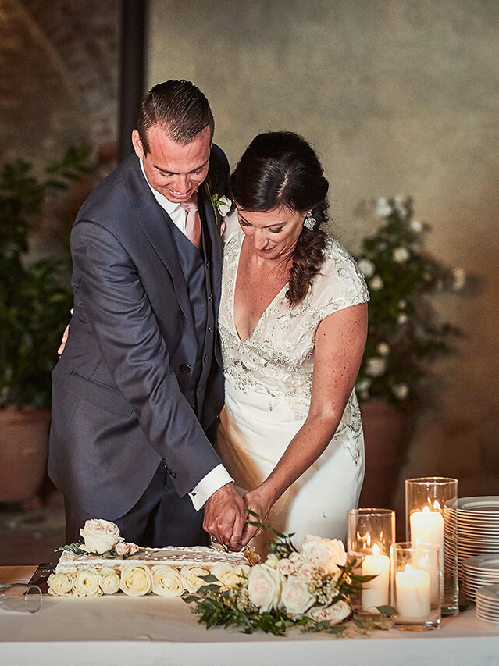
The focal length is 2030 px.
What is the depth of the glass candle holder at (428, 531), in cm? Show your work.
Opposite edges: (444, 476), (444, 615)
Real span ≈ 30.0 cm
Apparent span = 615 - 476 = 139 px
Distance = focal length * real span / apparent span = 2030 * 30.0 / 139 = 438.1 cm
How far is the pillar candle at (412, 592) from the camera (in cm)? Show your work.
Opposite edges: (410, 564), (410, 620)
Real span ≈ 11.5 cm
Apparent span = 620 - 564 = 56 px
Distance = focal length * real span / apparent span = 2030 * 11.5 / 56 = 416.9 cm
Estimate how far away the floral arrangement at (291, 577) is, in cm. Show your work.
Opposite edges: (184, 599), (352, 611)
Real span ≈ 34.9 cm
Apparent span = sqrt((352 - 184)^2 + (611 - 599)^2) = 168 px
Distance = focal length * real span / apparent span = 2030 * 34.9 / 168 = 421.7 cm
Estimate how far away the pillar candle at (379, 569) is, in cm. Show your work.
Opposite edges: (375, 543), (375, 612)
Real span ≈ 14.6 cm
Apparent span = 612 - 543 = 69 px
Distance = focal length * real span / apparent span = 2030 * 14.6 / 69 = 429.5 cm
